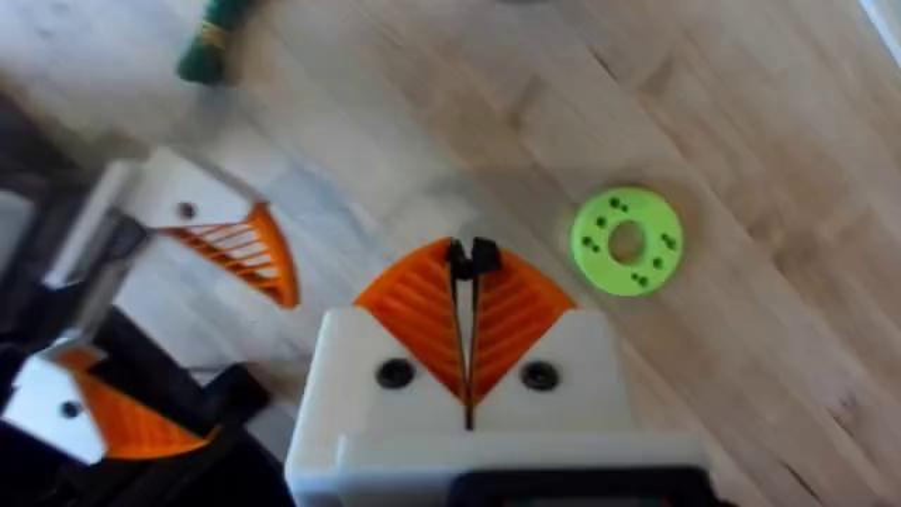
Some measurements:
Q1. Quick one: is the green disc located at (634, 276) under 20 cm wide?
A1. yes

Q2. what depth is the green disc located at (634, 276) at
A2. 43.5 cm

